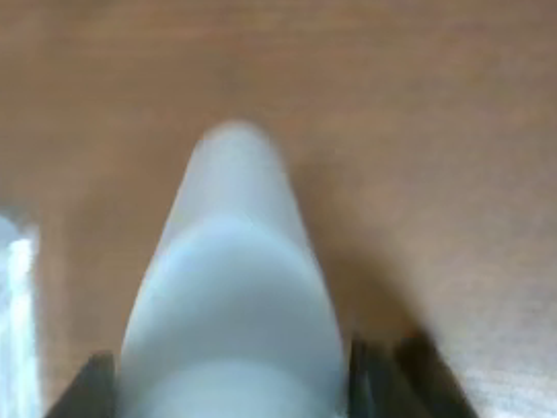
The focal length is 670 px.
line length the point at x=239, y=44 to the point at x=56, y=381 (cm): 19
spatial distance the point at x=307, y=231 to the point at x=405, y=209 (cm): 4
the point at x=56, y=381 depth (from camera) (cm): 33
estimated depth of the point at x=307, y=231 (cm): 31
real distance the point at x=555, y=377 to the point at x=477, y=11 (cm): 17
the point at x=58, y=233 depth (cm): 31
